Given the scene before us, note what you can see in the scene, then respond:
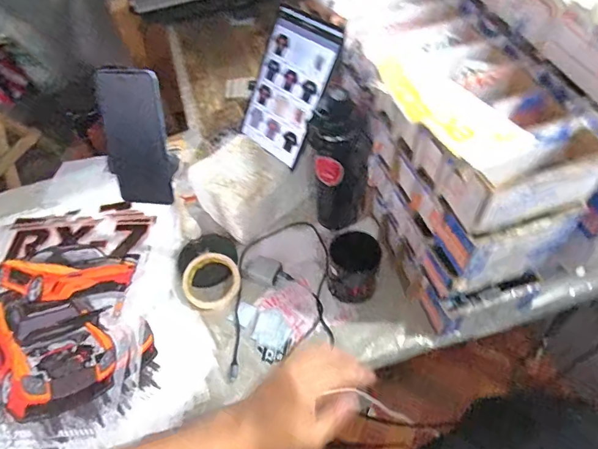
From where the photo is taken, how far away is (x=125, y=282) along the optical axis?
81.5 centimetres

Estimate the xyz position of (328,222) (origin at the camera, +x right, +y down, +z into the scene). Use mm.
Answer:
(56, -4, 853)

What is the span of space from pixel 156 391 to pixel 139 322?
0.411ft

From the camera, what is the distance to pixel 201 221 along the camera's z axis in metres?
0.94

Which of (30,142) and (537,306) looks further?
(30,142)

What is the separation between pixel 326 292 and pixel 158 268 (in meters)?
0.32

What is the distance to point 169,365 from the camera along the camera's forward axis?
711 mm

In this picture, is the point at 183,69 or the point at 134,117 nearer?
the point at 134,117

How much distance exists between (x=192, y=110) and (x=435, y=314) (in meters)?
0.85

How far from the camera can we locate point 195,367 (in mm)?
708

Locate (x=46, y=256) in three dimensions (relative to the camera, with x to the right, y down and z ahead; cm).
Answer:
(-49.1, 6.1, 86.1)

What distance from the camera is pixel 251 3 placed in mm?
1456

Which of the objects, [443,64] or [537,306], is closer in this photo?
[443,64]

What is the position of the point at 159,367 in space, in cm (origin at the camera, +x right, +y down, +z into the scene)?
(-22.2, 22.8, 70.7)

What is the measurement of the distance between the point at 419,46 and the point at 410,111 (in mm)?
161

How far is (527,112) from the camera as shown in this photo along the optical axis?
557mm

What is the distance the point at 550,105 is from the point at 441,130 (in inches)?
6.33

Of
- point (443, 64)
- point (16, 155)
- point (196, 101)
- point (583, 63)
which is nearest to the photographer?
point (583, 63)

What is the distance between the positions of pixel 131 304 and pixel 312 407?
0.47 m

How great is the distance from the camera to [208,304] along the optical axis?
787 mm

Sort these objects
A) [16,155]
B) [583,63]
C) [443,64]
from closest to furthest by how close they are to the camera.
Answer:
1. [583,63]
2. [443,64]
3. [16,155]

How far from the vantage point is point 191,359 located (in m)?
0.72

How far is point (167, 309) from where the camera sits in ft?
2.53
